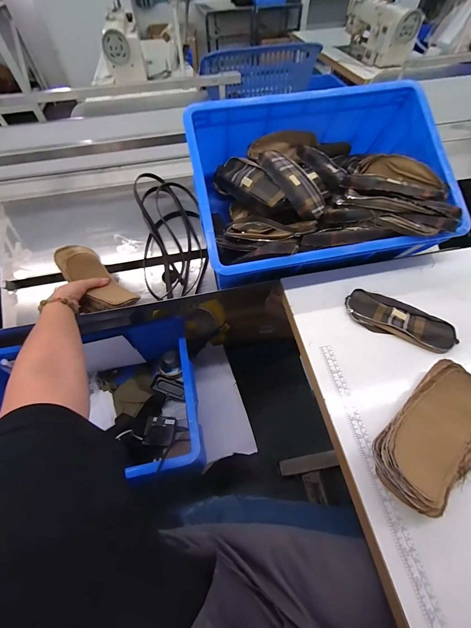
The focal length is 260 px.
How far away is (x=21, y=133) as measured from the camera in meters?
0.904

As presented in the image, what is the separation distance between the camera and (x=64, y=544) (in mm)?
285

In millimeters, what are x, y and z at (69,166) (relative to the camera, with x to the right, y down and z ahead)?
(-438, -388, 690)

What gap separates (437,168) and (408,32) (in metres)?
1.269

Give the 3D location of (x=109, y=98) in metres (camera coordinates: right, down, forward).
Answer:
(-0.533, -0.912, 1.105)

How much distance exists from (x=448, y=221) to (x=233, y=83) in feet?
2.784

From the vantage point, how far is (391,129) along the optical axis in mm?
641

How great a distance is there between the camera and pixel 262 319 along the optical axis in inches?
38.41

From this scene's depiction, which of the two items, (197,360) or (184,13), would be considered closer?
(197,360)

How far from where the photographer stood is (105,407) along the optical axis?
0.709 meters

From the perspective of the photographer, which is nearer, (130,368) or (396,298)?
(396,298)

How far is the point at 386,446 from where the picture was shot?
323 millimetres

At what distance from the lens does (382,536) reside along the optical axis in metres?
0.320

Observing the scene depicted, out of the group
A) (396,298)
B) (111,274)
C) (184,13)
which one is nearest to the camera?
(396,298)

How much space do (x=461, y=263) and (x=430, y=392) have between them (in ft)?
1.150

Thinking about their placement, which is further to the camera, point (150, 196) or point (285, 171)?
point (150, 196)

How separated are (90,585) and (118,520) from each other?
0.189 ft

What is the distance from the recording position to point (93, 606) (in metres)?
0.280

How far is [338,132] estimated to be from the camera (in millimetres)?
642

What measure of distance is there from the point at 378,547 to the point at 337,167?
0.677 m

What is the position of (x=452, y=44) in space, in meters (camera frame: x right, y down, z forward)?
(1.029, -1.278, 1.238)

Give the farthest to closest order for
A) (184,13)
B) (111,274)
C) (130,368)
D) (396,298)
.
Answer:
(184,13)
(130,368)
(111,274)
(396,298)

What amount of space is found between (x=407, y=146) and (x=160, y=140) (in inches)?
24.15
